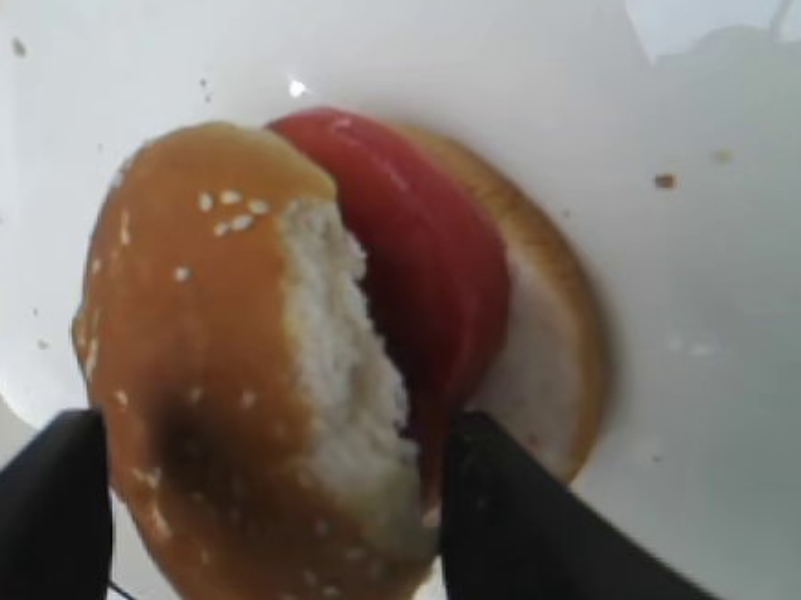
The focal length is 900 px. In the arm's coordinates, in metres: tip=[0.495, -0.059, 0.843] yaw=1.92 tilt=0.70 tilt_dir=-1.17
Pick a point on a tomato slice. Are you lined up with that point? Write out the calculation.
Tomato slice: pixel (439, 271)
Going straight down, the gripper lands at: (276, 482)
Error right in the picture ≈ -0.001 m
Error up in the picture ≈ 0.015 m
Picture right, in the arm's axes = (cos(yaw), sin(yaw)) = (cos(1.92), sin(1.92)) = (-0.342, 0.940)
Picture up, in the arm's axes = (-sin(yaw), cos(yaw)) = (-0.940, -0.342)
Move = error right × picture right + error up × picture up = -0.001 × (-0.342, 0.940) + 0.015 × (-0.940, -0.342) = (-0.014, -0.006) m
Target = tip + move = (0.495, -0.059) + (-0.014, -0.006) = (0.481, -0.065) m
Distance to move = √((-0.014)² + (-0.006)²) = 0.015 m
Lined up (within 0.02 m)? 0.015 < 0.02, so yes
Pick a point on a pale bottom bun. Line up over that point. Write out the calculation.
Pale bottom bun: pixel (544, 389)
Going straight down, the gripper lands at: (276, 482)
Error right in the picture ≈ 0.013 m
Error up in the picture ≈ -0.007 m, ignoring height (the point only appears above the landing spot because of the viewpoint)
Picture right, in the arm's axes = (cos(yaw), sin(yaw)) = (cos(1.92), sin(1.92)) = (-0.342, 0.940)
Picture up, in the arm's axes = (-sin(yaw), cos(yaw)) = (-0.940, -0.342)
Move = error right × picture right + error up × picture up = 0.013 × (-0.342, 0.940) + (-0.007) × (-0.940, -0.342) = (0.002, 0.015) m
Target = tip + move = (0.495, -0.059) + (0.002, 0.015) = (0.497, -0.044) m
Distance to move = √(0.002² + 0.015²) = 0.015 m
Already lined up (within 0.02 m)? 0.015 < 0.02, so yes
